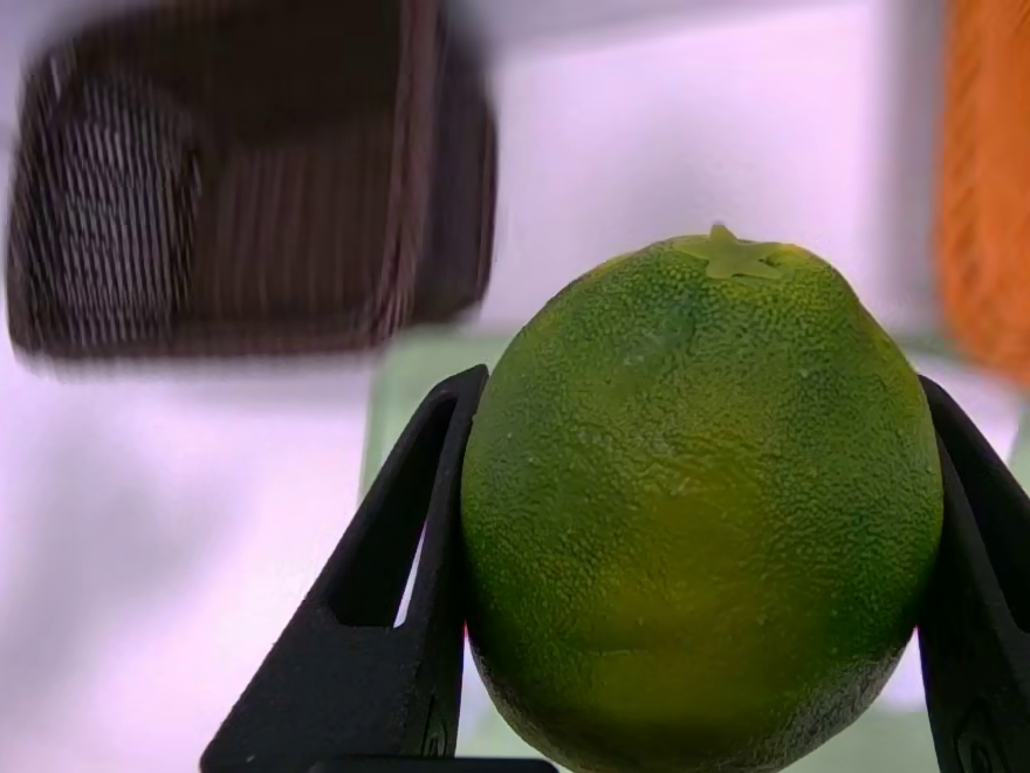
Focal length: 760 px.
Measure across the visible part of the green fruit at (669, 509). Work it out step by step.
Actual size ≈ 5.9 cm
Endpoints: (466, 455), (927, 578)
Apparent size = √((927 - 466)² + (578 - 455)²) = 477 px
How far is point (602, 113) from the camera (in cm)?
40.1
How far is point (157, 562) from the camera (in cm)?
50.7
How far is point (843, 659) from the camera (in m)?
0.087
